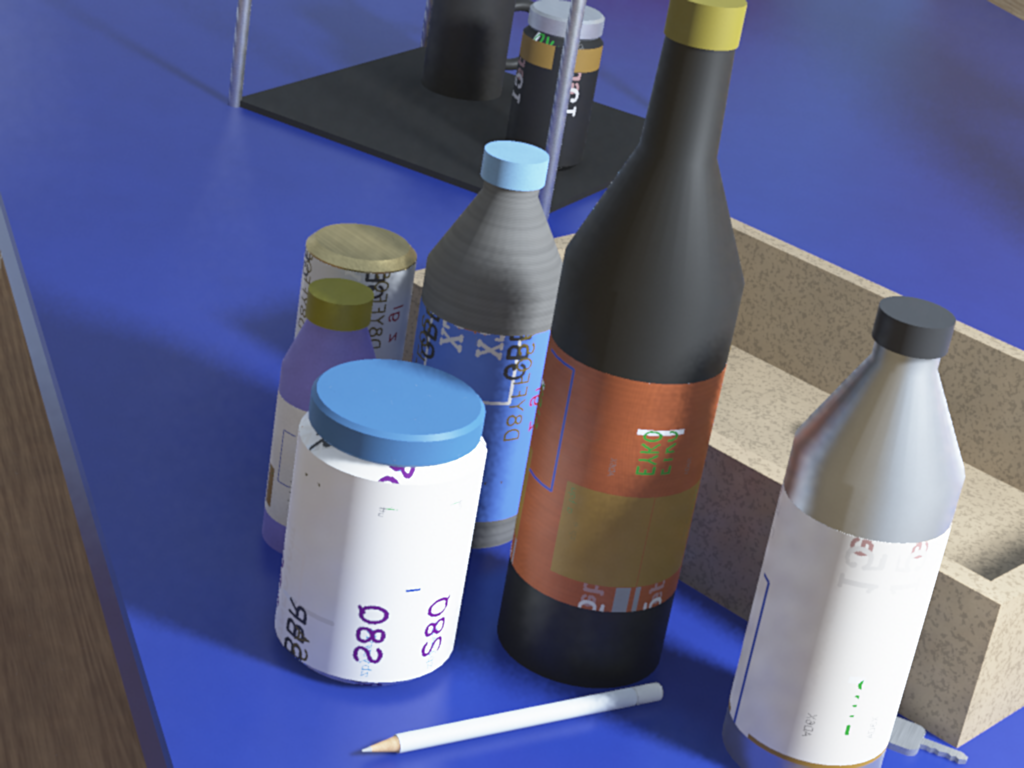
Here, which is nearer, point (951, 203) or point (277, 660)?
point (277, 660)

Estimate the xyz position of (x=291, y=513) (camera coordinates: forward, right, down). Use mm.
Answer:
(827, -93, 55)

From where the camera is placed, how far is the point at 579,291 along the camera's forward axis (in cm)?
79.9

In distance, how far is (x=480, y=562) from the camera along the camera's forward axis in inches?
37.19

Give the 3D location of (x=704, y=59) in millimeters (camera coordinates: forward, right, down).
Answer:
(764, 75, -126)

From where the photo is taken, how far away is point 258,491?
973mm

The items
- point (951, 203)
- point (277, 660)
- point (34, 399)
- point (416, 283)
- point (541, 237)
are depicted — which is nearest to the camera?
point (277, 660)

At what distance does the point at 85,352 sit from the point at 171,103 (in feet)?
1.459

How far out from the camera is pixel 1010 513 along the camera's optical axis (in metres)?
1.074

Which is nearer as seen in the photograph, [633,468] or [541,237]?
[633,468]

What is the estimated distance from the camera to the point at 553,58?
4.651ft

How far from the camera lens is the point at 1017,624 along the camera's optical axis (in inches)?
33.72

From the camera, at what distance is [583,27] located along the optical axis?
141.2 centimetres

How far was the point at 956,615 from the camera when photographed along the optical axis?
0.850 meters

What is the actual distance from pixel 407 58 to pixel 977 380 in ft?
2.344

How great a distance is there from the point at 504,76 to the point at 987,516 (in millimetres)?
731

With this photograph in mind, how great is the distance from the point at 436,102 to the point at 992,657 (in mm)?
839
